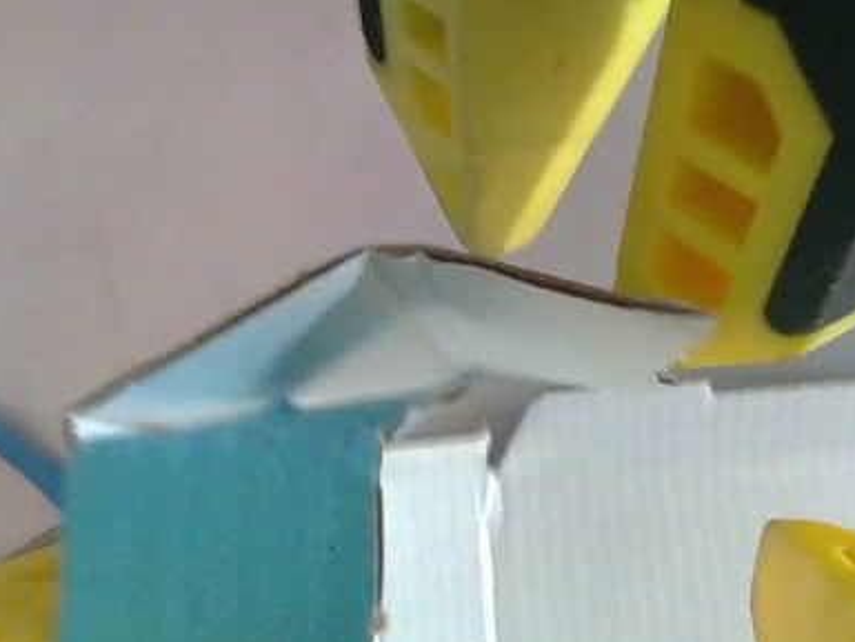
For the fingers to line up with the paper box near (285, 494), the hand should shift 1.3 cm to the left.
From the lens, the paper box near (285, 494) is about 6.2 cm away.
